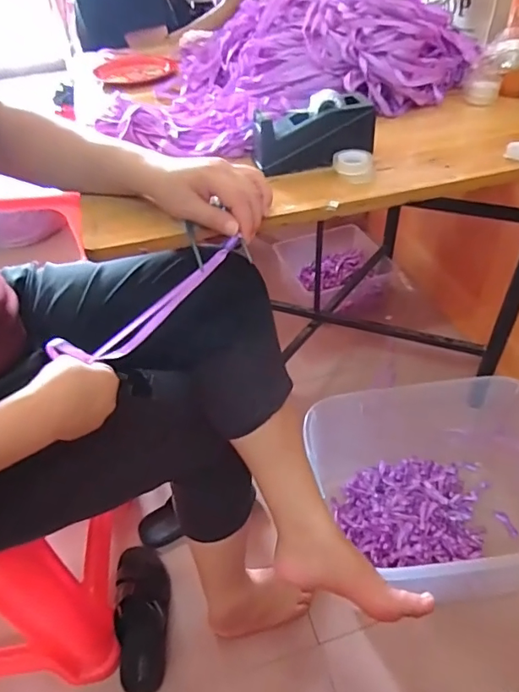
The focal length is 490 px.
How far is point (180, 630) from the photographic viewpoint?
2.975 ft

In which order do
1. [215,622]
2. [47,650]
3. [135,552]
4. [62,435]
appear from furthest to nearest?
[135,552] > [215,622] > [47,650] > [62,435]

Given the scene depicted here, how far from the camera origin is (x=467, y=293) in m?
1.352

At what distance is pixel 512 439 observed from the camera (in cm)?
102.9

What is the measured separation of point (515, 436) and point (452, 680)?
19.06 inches

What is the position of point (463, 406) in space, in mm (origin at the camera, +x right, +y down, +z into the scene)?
(496, 147, 1186)

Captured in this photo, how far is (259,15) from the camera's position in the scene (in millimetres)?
759

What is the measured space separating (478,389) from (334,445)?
1.229 ft

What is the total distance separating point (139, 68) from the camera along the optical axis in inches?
37.87

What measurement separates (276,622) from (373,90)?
2.921ft

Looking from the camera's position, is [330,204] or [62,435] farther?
[330,204]

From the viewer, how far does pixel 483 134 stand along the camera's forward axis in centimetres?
67.9

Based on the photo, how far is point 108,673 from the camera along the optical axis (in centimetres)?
85.1

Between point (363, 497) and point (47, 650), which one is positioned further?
point (363, 497)

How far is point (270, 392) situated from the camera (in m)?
0.708

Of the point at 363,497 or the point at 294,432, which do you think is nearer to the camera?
the point at 294,432

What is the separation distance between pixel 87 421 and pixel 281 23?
0.662 meters

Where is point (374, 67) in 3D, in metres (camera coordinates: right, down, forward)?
(0.163, -0.396, 0.694)

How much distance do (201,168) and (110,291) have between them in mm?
216

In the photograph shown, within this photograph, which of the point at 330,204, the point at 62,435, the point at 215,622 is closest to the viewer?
the point at 62,435

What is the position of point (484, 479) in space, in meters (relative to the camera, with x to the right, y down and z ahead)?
(0.487, 0.288, 1.053)

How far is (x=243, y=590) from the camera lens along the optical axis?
0.865m

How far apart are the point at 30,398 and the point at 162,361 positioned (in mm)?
219
